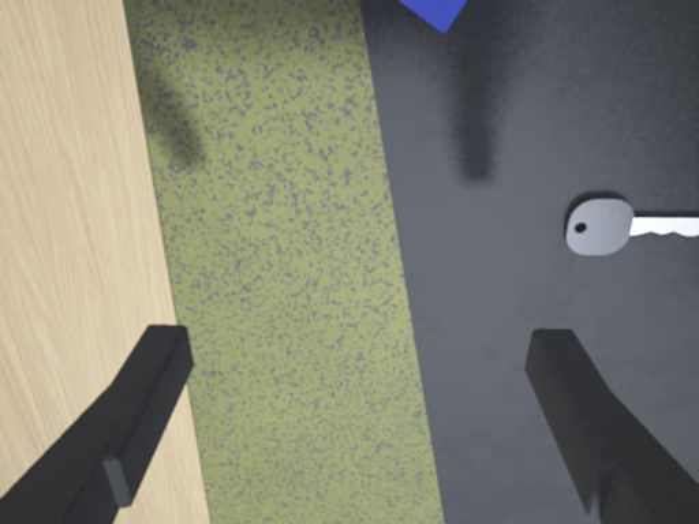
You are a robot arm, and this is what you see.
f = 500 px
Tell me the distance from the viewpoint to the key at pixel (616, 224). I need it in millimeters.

The key at pixel (616, 224) lies at roughly 163 millimetres from the camera.

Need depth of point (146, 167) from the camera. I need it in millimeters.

From the lens, point (146, 167) is about 859 millimetres away.

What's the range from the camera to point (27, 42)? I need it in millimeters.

The z-distance from the camera to point (27, 42) is 777 millimetres.

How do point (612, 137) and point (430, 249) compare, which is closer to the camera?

In the comparison between point (612, 137) and point (430, 249), the closer to the camera is point (612, 137).

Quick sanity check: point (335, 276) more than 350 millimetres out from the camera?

no

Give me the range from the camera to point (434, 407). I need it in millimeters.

The distance from the camera to point (434, 407) is 212 millimetres.

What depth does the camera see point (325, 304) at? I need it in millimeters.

Measured from the camera, point (325, 304) is 192 millimetres away.

